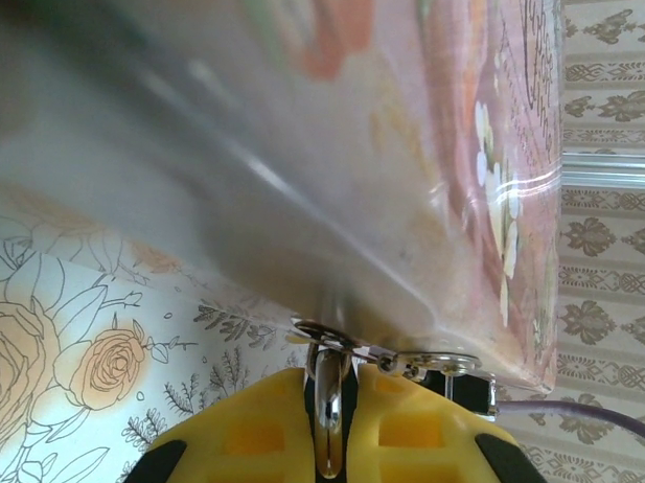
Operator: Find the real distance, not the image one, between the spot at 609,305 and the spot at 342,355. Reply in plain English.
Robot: Around 70.8 cm.
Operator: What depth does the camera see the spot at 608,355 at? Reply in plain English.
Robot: About 60.3 cm from the camera.
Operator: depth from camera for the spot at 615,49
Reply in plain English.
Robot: The depth is 47.6 cm.
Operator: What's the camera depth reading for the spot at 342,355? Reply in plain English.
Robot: Somewhere near 7.6 cm.
